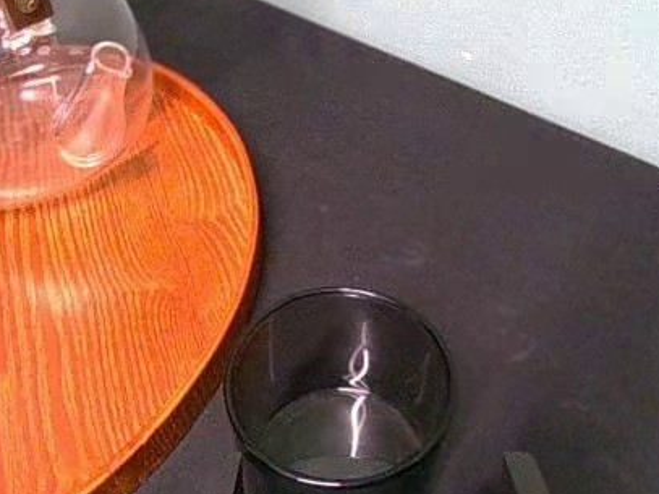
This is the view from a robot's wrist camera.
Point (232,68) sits 0.402 meters from the camera.
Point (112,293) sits 0.274 meters from the camera.
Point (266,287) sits 0.279 meters from the camera.
